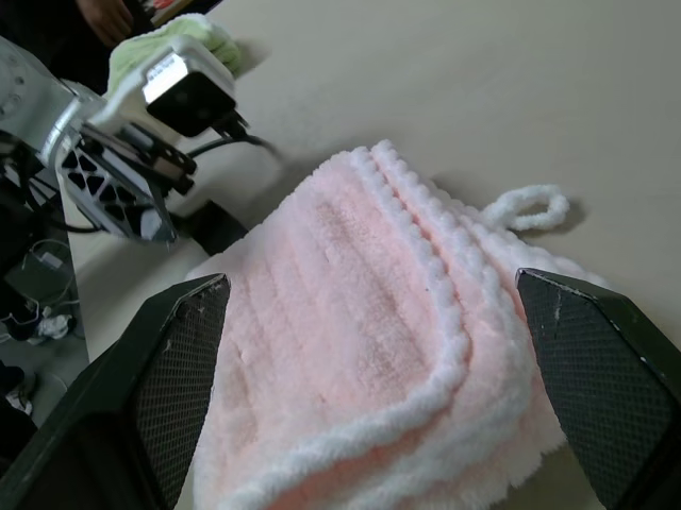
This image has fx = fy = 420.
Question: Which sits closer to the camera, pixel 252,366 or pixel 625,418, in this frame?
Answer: Pixel 625,418

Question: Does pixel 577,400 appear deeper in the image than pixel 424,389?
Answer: No

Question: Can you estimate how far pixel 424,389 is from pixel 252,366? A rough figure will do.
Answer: 75 millimeters

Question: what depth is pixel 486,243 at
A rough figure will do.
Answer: 145 millimeters

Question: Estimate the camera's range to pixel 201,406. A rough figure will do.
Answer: 78 millimeters

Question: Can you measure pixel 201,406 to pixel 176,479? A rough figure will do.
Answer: 13 millimeters

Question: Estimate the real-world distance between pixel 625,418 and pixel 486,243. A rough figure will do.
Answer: 87 millimeters

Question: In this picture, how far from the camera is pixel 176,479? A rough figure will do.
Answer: 68 millimeters

